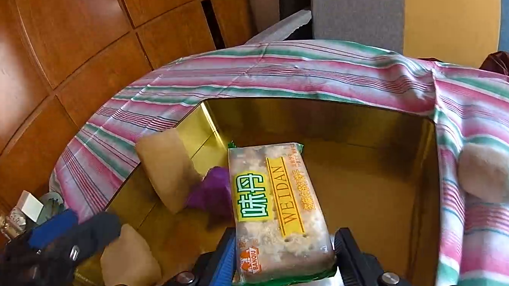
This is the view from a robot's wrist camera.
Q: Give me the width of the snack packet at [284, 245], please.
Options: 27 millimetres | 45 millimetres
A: 45 millimetres
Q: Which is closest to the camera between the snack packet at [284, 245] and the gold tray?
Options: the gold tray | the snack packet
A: the snack packet
